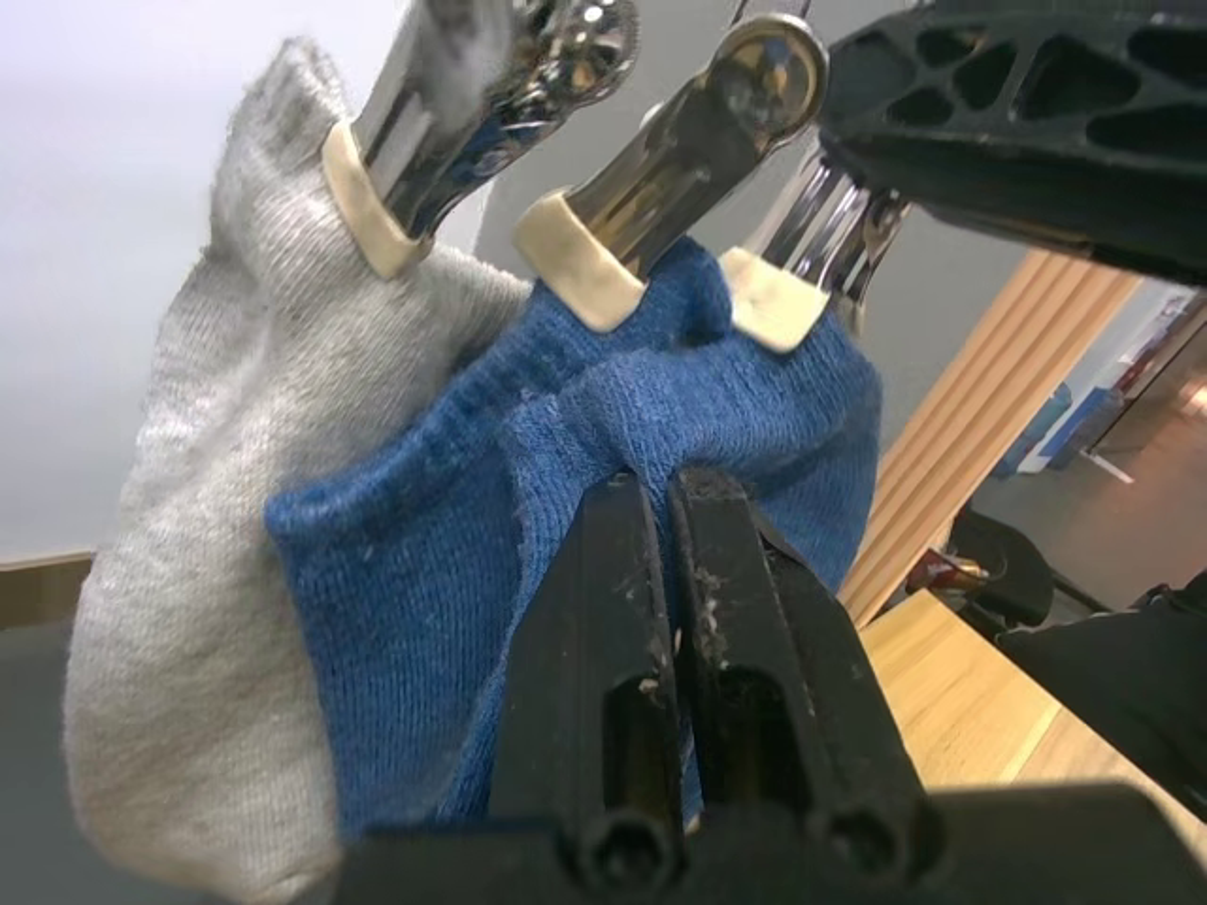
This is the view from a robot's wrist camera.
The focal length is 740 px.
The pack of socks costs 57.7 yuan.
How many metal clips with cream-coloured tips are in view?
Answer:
Three clips
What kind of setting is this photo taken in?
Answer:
It is an indoor room with a light wooden surface and a grey floor area visible in the background.
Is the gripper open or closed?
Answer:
The gripper is closed, or nearly so, pinching the blue fabric between its fingers.
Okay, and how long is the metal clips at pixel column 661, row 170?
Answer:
around 3.9 centimeters
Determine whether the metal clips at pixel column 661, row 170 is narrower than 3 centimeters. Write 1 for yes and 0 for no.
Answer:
1
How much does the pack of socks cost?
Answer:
The pack of socks costs 57.7 yuan.
